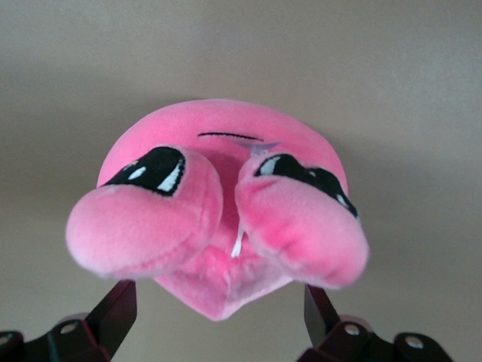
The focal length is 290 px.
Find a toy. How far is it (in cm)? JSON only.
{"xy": [218, 201], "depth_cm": 11.1}
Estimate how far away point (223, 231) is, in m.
0.14
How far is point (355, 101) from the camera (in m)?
0.26
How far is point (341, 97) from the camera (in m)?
0.26
